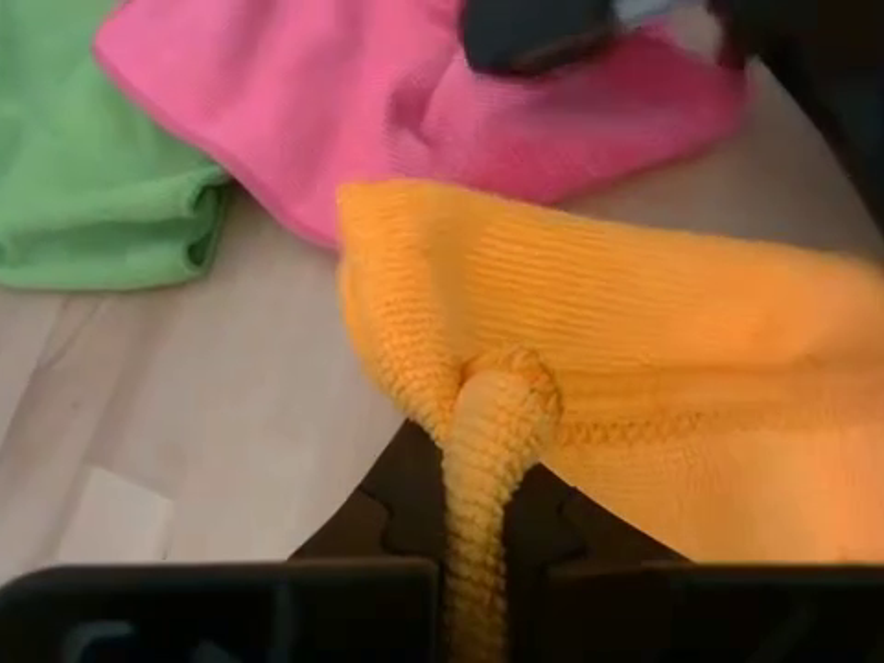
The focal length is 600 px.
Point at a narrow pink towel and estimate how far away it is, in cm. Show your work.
Location: (325, 93)
Opposite edges: (159, 122), (737, 122)
Size in pixels = 737 - 159 = 578 px
True size ≈ 19.8 cm
Distance from the camera = focal length · true size / size in pixels = 600 · 19.8 / 578 = 20.6 cm
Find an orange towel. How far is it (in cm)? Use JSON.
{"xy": [733, 383], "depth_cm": 14.3}
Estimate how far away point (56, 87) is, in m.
0.277
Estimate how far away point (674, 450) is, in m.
0.145
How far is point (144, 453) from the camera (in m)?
0.210
